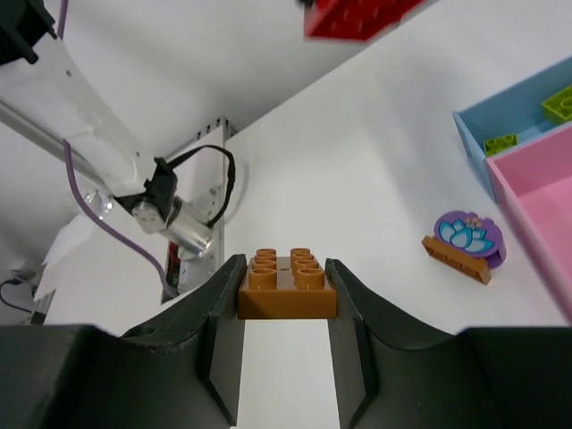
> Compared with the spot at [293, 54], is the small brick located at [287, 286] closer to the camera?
Yep
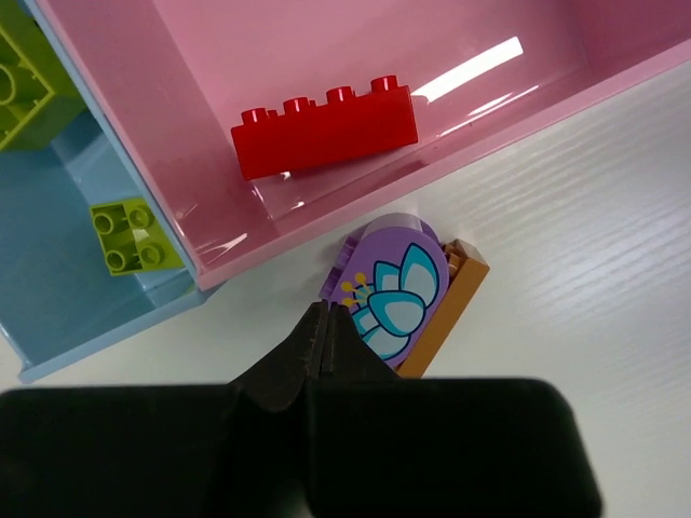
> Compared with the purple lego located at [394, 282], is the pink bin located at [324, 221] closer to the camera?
Yep
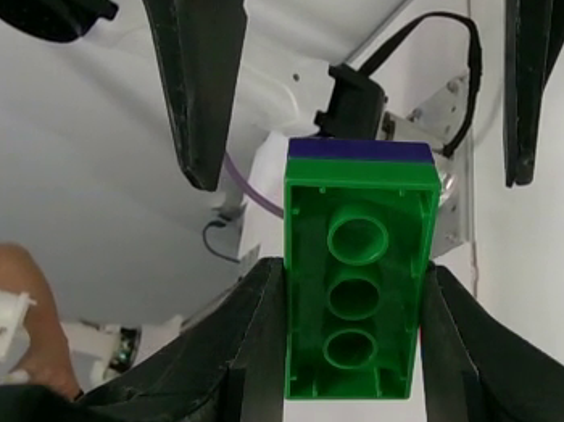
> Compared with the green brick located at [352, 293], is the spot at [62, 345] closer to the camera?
Nope
